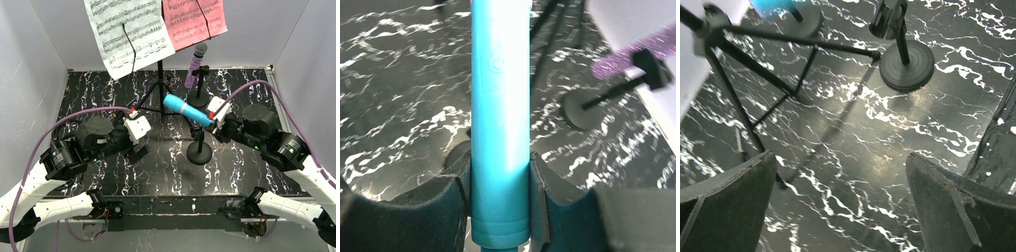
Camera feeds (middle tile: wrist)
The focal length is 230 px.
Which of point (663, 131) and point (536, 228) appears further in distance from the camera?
point (663, 131)

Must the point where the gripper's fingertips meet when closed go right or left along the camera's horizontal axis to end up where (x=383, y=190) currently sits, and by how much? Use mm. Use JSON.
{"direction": "left", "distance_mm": 209}

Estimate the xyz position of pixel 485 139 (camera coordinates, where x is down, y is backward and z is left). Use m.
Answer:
(0.007, -0.115, 0.011)

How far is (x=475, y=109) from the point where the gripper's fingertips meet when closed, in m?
0.04

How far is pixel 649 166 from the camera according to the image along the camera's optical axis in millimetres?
596

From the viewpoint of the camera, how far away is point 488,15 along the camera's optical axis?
0.12m

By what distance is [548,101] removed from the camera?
1.774 feet

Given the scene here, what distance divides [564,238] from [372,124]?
437 millimetres

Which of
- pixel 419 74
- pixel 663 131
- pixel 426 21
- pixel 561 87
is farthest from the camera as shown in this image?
pixel 663 131

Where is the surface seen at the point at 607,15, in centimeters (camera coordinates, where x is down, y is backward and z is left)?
(-31.7, -64.0, -28.5)

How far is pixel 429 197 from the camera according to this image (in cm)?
7.5

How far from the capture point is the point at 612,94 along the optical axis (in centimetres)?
45.0

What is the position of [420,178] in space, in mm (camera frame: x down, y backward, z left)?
(94, -413, 157)

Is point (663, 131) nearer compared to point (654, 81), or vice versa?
point (654, 81)

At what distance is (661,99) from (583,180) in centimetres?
34.3

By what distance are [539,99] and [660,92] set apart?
1.189 ft

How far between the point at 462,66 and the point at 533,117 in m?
0.19

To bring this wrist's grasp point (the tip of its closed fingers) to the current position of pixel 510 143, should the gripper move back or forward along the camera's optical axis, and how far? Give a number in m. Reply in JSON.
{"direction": "back", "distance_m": 0.034}

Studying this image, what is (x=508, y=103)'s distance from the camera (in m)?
0.12

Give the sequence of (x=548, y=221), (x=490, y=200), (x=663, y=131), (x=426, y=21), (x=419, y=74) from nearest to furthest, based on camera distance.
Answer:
(x=548, y=221), (x=490, y=200), (x=419, y=74), (x=426, y=21), (x=663, y=131)

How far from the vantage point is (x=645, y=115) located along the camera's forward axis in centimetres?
63.8

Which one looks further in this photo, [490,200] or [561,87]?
[561,87]

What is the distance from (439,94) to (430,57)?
0.08 meters

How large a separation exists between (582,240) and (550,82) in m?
0.53

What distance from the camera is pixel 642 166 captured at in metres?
0.59

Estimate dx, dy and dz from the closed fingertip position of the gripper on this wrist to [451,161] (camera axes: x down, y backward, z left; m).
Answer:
(0.047, -0.277, 0.100)

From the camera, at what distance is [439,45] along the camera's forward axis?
1.592 feet
